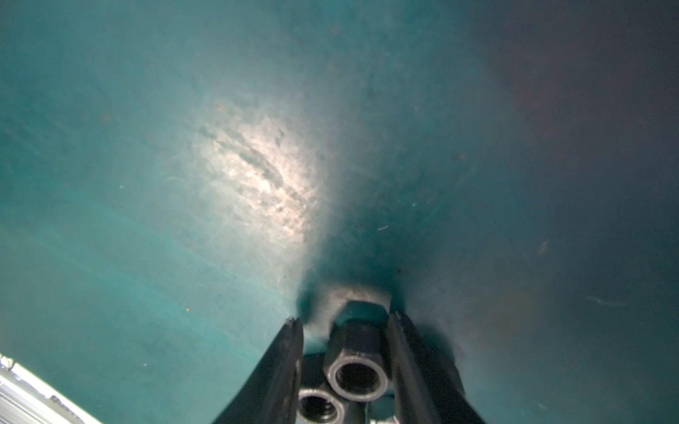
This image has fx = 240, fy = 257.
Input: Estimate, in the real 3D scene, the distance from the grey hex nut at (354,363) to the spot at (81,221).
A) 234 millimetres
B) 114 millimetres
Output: B) 114 millimetres
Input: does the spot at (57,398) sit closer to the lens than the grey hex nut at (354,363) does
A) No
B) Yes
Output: A) No
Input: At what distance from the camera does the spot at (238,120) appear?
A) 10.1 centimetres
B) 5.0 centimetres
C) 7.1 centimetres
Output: C) 7.1 centimetres
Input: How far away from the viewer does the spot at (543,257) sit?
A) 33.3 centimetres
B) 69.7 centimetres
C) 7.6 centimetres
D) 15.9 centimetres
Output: C) 7.6 centimetres
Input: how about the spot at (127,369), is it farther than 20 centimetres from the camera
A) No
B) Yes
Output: A) No
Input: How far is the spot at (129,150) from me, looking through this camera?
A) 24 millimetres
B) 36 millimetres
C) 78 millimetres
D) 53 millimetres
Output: C) 78 millimetres
